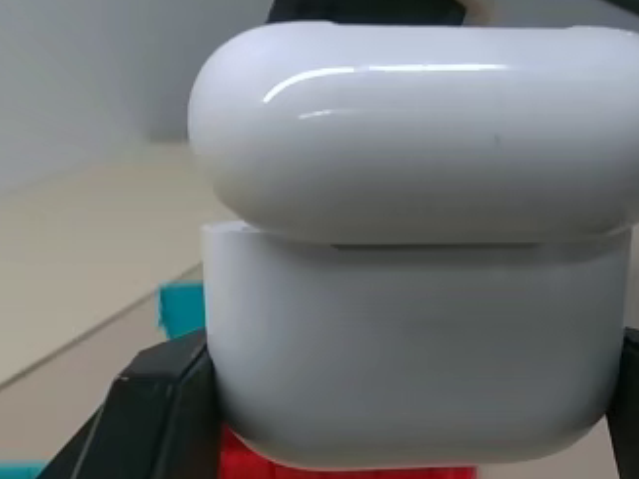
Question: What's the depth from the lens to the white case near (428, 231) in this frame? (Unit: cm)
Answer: 7.6 cm

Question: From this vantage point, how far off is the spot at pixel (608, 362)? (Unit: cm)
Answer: 8.6 cm

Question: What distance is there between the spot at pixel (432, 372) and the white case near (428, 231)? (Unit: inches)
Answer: 0.7 in

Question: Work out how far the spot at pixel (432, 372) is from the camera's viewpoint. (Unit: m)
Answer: 0.084 m

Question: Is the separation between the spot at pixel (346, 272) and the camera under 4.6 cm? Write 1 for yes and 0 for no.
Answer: 0

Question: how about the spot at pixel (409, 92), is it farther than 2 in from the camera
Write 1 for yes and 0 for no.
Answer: 1

